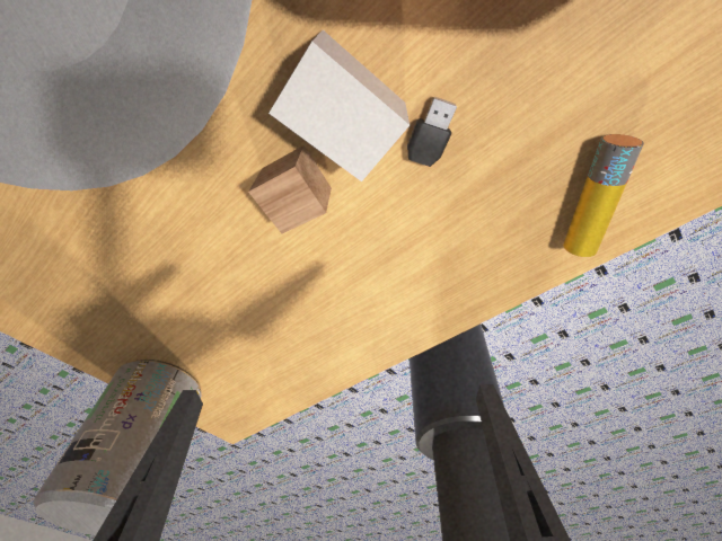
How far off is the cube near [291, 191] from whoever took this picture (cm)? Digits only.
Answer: 18.7
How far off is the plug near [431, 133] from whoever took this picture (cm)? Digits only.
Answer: 18.7
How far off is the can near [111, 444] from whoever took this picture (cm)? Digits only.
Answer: 26.2
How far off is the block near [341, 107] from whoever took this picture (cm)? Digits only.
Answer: 15.6
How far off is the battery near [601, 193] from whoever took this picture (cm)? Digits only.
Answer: 19.4
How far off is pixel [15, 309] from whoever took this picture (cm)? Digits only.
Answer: 29.0
